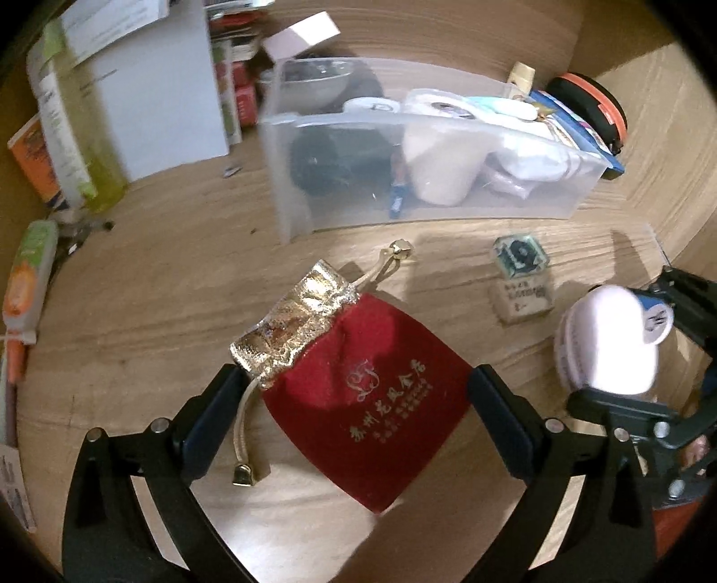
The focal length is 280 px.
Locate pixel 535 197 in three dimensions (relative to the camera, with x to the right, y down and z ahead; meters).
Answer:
(0.131, -0.071, 0.166)

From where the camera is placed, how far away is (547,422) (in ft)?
0.208

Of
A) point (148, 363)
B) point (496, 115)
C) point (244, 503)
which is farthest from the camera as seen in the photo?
point (496, 115)

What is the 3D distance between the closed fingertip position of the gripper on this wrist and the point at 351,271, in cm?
5.0

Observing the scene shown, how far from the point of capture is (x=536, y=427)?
0.063 meters

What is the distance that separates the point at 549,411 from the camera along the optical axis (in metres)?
0.110

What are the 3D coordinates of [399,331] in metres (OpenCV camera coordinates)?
(0.018, 0.016, 0.119)

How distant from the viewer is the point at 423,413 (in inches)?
4.07

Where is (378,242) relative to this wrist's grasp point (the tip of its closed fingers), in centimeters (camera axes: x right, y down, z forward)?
(1.2, -6.5, 3.0)

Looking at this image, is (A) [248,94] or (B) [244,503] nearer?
(B) [244,503]

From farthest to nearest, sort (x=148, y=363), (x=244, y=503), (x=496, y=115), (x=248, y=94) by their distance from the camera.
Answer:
(x=248, y=94), (x=496, y=115), (x=148, y=363), (x=244, y=503)

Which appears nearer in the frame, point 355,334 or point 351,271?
point 355,334

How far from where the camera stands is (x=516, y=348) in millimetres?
129

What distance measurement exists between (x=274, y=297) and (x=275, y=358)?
3.9 centimetres

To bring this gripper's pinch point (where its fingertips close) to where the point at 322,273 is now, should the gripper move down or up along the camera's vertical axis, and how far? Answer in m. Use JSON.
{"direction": "up", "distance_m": 0.044}

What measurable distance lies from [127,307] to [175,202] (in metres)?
0.093

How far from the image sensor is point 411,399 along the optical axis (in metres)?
0.106

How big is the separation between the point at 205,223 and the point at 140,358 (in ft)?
0.321

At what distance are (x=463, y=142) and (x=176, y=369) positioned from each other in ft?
0.602

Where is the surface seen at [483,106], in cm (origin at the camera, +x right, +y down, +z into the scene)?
(9.1, -13.6, 15.2)

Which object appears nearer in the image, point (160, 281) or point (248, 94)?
point (160, 281)

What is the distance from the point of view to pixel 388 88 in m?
0.215

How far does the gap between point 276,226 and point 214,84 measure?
14.0cm

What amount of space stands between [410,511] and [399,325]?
3.28 inches

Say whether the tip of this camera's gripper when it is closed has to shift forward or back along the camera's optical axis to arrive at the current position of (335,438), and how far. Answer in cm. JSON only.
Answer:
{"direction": "back", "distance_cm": 3.4}

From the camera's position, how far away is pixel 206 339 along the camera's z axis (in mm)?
122

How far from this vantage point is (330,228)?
0.160 metres
